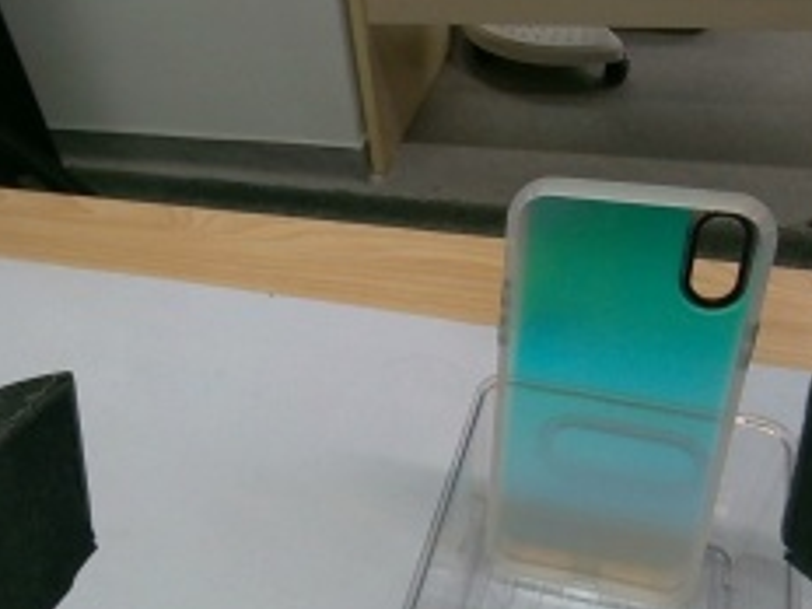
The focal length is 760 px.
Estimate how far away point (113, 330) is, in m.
0.423
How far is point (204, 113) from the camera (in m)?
1.666
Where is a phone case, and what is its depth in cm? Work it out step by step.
Pixel: (628, 316)
Edge pixels: (506, 383), (736, 402)
Apparent span = √((736 − 506)² + (402 − 383)²) = 231 px
True span ≈ 7.1 cm
Depth = focal length × true span ÷ apparent span = 760 × 7.1 ÷ 231 = 23.4 cm
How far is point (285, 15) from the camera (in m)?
1.431
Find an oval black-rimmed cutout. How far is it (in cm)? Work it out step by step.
Pixel: (708, 246)
Edge pixels: (710, 307), (725, 214)
Apparent span = √((725 − 710)² + (307 − 214)²) = 94 px
True span ≈ 2.7 cm
Depth = focal length × true span ÷ apparent span = 760 × 2.7 ÷ 94 = 21.8 cm
